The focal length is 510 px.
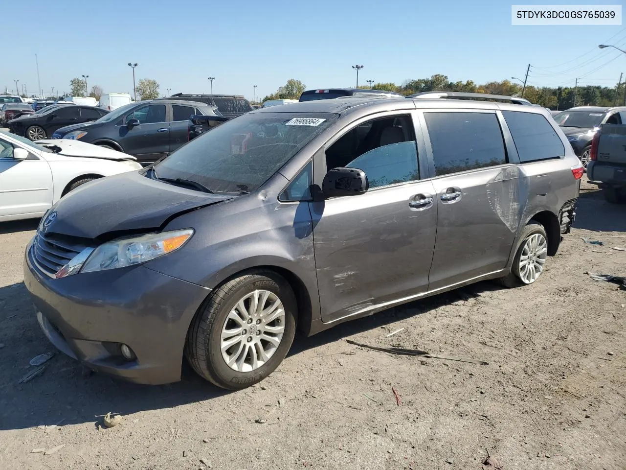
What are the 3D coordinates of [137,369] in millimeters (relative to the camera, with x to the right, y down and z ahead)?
(-1001, 767, 2904)

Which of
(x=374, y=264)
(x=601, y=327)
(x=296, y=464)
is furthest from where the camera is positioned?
(x=601, y=327)

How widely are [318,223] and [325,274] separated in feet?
1.17

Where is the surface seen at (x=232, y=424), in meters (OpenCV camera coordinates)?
(-0.46, 1.09, 2.93)

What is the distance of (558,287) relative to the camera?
17.4 feet

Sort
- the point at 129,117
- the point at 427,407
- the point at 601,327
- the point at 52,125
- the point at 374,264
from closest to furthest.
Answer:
the point at 427,407 → the point at 374,264 → the point at 601,327 → the point at 129,117 → the point at 52,125

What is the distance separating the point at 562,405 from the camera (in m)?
3.20

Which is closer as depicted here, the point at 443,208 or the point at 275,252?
the point at 275,252

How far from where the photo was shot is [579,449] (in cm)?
279

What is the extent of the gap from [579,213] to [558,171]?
186 inches

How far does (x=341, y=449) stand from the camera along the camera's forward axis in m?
2.74

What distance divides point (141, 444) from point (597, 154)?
958cm

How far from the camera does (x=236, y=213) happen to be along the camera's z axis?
3.14 metres

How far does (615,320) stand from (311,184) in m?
3.10

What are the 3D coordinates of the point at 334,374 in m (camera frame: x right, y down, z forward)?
(0.15, 0.95, 3.49)

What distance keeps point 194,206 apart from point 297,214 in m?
0.66

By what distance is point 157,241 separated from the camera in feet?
9.61

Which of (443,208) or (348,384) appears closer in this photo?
(348,384)

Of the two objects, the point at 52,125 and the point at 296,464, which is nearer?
the point at 296,464

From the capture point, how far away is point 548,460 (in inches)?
106

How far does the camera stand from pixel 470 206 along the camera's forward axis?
4.27 meters

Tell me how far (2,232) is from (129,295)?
5.30m

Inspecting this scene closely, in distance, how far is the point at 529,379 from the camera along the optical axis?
3.49m
